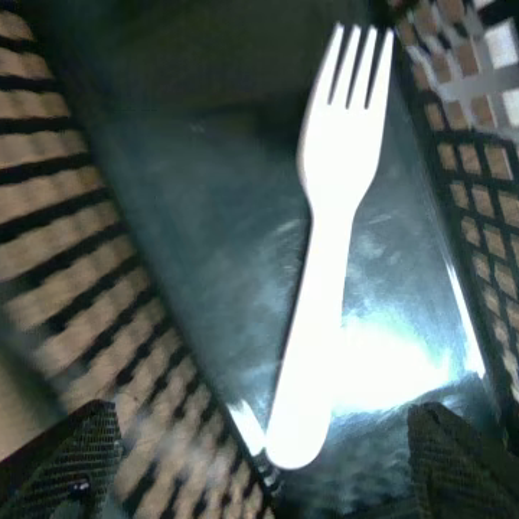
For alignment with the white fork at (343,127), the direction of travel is right.
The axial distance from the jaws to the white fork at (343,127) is 9.1 cm.
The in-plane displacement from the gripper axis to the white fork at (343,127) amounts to 3.0 cm right and 4.3 cm up.
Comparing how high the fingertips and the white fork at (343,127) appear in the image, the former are lower.
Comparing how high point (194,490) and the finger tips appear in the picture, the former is lower.
